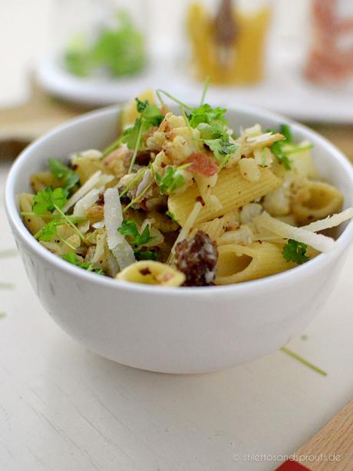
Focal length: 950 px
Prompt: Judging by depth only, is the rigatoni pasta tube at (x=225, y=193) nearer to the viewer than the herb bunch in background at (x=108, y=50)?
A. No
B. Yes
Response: B. Yes

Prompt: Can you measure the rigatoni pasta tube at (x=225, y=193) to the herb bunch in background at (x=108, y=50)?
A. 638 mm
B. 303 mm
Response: B. 303 mm

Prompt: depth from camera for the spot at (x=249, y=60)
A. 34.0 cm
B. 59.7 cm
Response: B. 59.7 cm

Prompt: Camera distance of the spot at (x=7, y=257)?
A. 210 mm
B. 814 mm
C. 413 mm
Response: C. 413 mm

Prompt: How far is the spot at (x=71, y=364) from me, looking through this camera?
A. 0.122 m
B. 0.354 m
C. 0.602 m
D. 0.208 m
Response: B. 0.354 m

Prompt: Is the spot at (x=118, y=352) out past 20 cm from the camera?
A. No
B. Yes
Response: B. Yes

